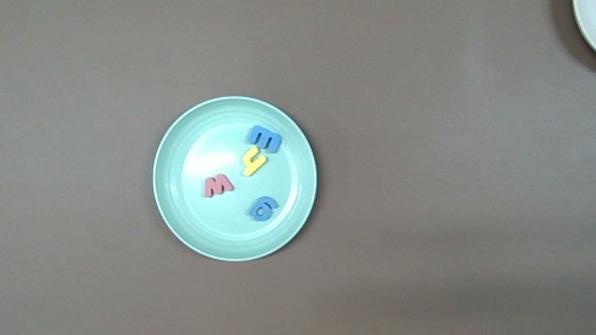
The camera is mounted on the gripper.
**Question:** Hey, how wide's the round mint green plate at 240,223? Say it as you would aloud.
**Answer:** Twenty centimetres

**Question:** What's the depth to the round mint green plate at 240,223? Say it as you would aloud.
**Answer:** Sixty centimetres

